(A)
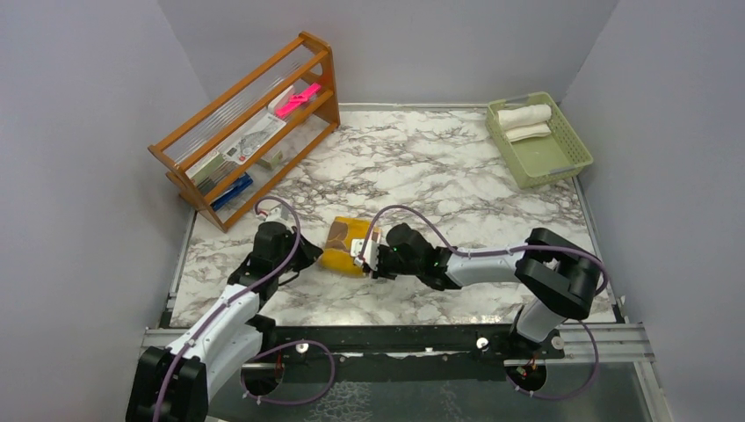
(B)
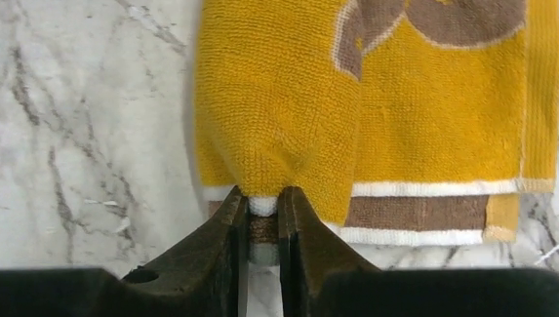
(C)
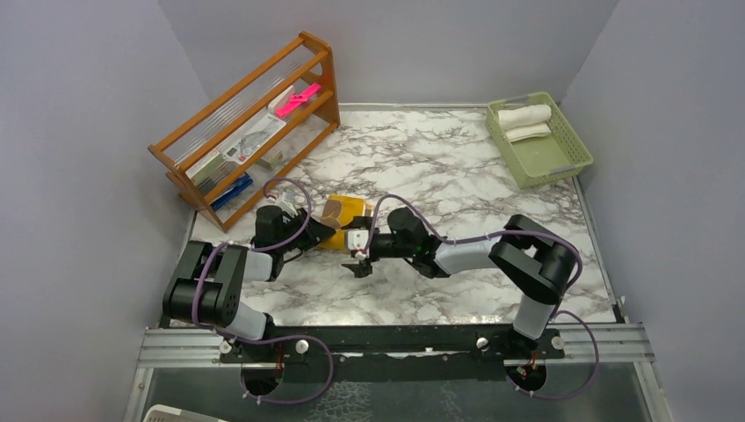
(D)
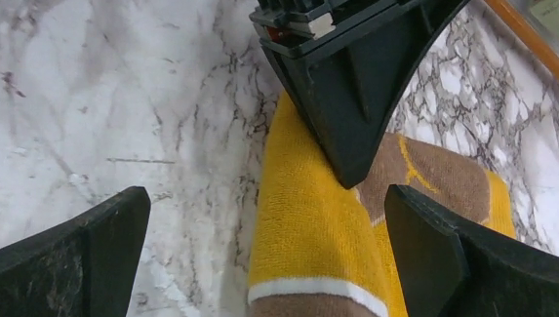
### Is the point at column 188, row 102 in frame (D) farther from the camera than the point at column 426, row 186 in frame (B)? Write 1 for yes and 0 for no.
1

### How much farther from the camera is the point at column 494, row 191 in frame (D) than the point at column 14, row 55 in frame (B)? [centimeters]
10.6

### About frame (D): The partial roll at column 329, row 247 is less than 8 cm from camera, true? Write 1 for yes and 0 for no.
0

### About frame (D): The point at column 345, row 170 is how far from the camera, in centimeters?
20.8

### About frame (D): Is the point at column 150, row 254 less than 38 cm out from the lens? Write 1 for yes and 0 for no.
1

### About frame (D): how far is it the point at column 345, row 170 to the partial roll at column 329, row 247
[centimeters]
4.3

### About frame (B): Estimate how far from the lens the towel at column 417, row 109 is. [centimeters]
17.5

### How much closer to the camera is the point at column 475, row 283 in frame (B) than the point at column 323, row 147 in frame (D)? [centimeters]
17.4

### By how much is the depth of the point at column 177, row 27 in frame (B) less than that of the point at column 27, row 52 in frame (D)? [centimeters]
3.1

